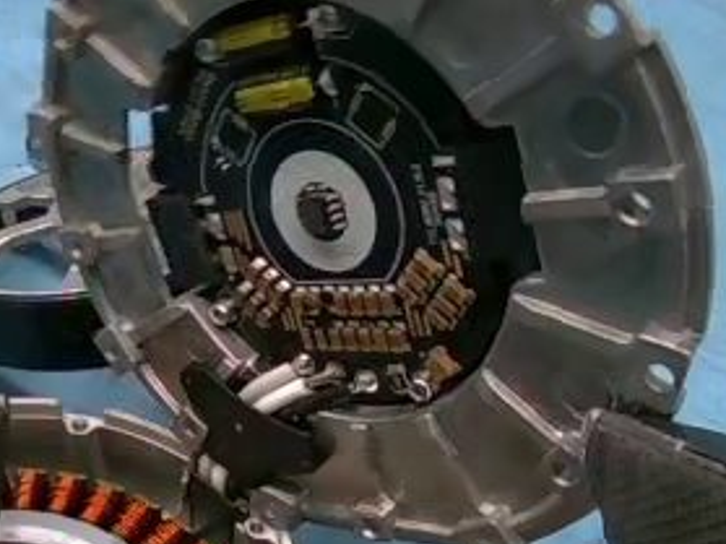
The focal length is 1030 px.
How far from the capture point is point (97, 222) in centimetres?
14.1

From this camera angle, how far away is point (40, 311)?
0.18 meters

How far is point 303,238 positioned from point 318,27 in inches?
1.06

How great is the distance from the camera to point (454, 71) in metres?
0.10

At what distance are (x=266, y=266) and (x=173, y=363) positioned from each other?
0.077ft

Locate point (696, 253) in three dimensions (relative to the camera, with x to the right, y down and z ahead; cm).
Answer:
(2.9, -0.1, 9.8)

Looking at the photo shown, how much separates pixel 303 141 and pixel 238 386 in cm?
3.7

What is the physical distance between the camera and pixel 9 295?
0.583 ft

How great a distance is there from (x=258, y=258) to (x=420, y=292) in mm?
23

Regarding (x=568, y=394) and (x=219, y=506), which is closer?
(x=568, y=394)

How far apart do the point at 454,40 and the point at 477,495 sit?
5.3cm

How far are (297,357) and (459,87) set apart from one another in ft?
0.15

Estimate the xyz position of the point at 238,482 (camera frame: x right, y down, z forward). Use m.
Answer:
(-0.017, 0.030, 0.143)

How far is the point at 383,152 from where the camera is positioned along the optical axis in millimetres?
116

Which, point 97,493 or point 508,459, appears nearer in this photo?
point 508,459

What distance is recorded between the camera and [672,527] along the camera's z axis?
93 mm

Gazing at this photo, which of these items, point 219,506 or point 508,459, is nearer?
point 508,459

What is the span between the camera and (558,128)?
0.333ft

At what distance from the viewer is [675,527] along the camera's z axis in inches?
3.65

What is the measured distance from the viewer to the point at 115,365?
0.488 ft

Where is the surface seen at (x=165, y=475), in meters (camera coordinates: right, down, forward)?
(-0.029, 0.031, 0.151)
